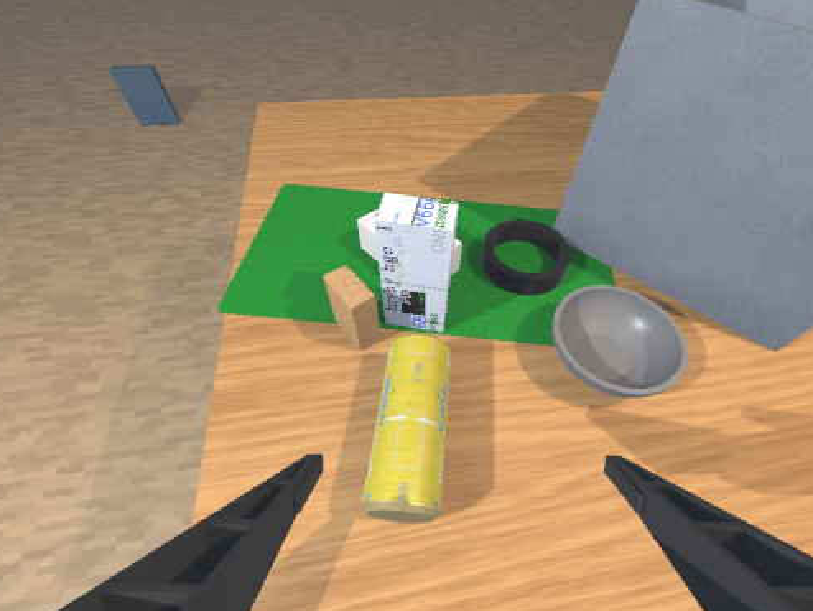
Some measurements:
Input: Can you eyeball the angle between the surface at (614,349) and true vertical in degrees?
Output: 88°
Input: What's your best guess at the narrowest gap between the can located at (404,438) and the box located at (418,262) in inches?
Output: 1.5 inches
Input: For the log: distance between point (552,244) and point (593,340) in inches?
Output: 4.9 inches
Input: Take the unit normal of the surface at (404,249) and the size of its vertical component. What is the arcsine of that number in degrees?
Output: 0°
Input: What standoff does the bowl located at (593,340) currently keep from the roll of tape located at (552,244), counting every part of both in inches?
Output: 1.3 inches
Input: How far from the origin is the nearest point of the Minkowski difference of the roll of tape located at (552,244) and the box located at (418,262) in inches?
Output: 2.4 inches
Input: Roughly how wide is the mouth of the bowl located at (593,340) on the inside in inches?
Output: 4.2 inches
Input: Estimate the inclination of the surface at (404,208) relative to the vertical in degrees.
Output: 90°
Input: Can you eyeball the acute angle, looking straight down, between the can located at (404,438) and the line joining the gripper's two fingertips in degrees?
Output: 86°
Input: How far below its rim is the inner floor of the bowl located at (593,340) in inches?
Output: 1.4 inches
